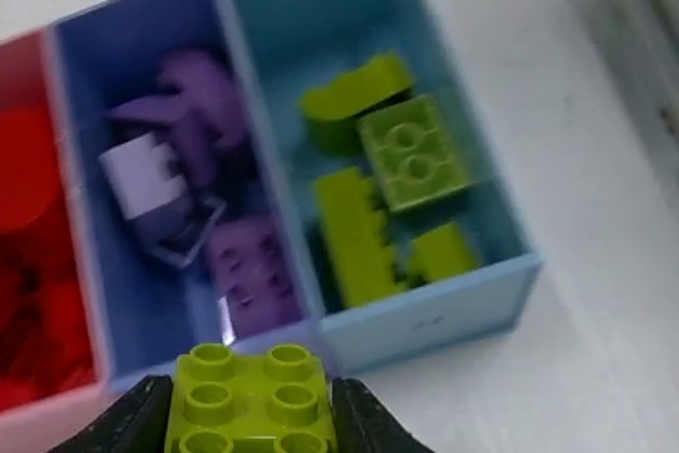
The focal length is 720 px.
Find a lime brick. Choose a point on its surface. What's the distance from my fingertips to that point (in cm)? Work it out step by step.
Where the fingertips would meet: at (250, 395), depth ≈ 14.9 cm
Lime brick: at (417, 165), depth ≈ 29.8 cm
Forward = object depth - fingertip depth = 29.8 - 14.9 = 14.9 cm
Right of the fingertips ≈ 6.3 cm
Down from the fingertips ≈ -8.0 cm
Total distance = √(forward² + right² + down²) = √(14.9² + 6.3² + (-8.0)²) = 18.0 cm
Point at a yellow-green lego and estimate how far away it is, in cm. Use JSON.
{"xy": [250, 448], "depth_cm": 12.5}
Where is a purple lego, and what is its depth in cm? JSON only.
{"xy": [190, 70], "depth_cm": 31.9}
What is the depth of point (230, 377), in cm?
14.4
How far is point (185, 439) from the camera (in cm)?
12.1
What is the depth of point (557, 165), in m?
0.31
